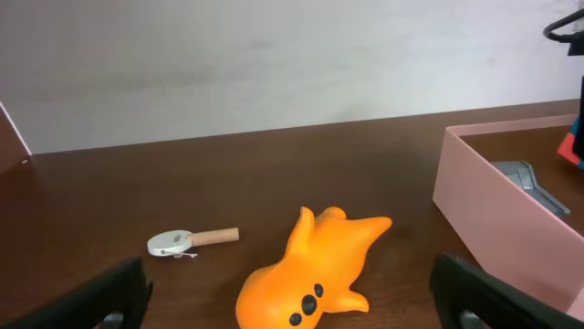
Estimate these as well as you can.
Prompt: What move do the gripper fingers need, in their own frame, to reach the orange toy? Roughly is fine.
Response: 0 cm right, 10 cm down and 8 cm forward, relative to the hand.

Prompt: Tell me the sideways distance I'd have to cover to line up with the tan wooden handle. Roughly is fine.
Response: Close to 8 cm left.

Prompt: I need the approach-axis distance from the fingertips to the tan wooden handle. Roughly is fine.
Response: The tan wooden handle is 20 cm ahead.

